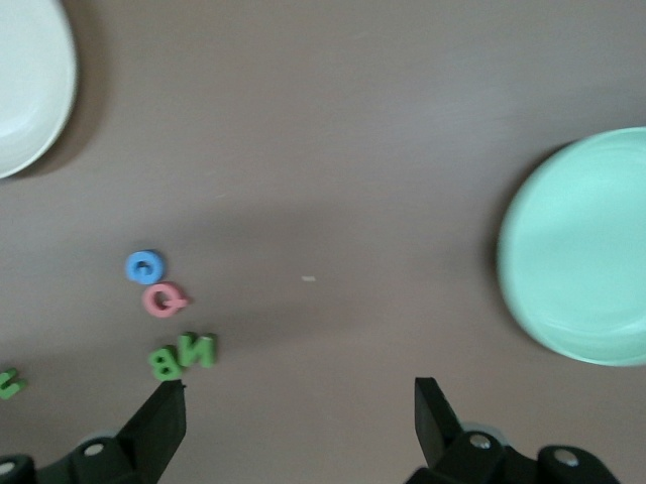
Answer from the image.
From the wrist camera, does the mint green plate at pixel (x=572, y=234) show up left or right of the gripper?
right
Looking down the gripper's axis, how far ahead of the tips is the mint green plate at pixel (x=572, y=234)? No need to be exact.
18 centimeters
